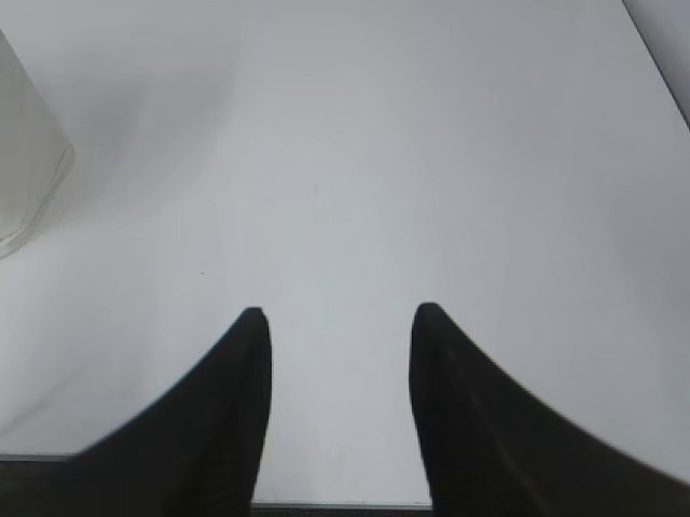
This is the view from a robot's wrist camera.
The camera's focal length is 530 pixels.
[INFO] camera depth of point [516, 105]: 43 centimeters.
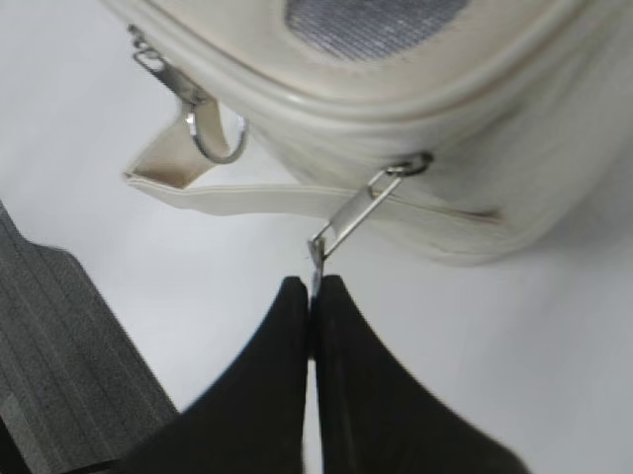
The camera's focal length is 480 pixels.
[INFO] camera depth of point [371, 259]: 23 centimeters.
